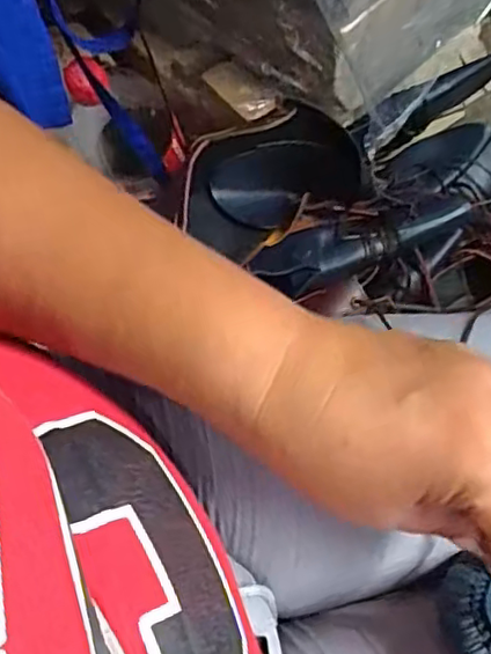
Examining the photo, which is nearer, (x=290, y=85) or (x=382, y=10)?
(x=382, y=10)

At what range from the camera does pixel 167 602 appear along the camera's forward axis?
0.20 m

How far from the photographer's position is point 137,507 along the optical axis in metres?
0.22

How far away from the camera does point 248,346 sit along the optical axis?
9.35 inches

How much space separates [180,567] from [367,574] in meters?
0.14

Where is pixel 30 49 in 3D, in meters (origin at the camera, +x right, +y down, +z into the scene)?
(-0.128, -0.165, 0.446)

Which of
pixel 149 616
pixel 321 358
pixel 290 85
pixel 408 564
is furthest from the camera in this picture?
pixel 290 85

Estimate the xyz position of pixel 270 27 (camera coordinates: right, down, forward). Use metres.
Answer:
(0.023, -0.253, 0.618)

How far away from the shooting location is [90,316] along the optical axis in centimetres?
24.6

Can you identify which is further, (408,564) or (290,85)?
(290,85)

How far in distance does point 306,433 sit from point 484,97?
74.2 cm

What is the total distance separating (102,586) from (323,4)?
1.424 feet

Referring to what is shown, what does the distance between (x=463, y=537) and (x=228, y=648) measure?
4.28 inches

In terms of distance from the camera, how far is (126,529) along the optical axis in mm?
214

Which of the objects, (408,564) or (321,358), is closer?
(321,358)

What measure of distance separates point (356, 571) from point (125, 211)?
19.2cm

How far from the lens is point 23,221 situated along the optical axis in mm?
246

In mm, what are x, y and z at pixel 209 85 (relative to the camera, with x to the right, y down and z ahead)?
(-31, -215, 653)

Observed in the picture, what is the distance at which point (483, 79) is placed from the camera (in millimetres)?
807

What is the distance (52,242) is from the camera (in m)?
0.25

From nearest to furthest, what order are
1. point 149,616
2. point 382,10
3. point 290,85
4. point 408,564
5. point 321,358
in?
point 149,616
point 321,358
point 408,564
point 382,10
point 290,85

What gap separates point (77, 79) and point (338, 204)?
282 millimetres

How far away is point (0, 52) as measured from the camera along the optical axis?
425 mm
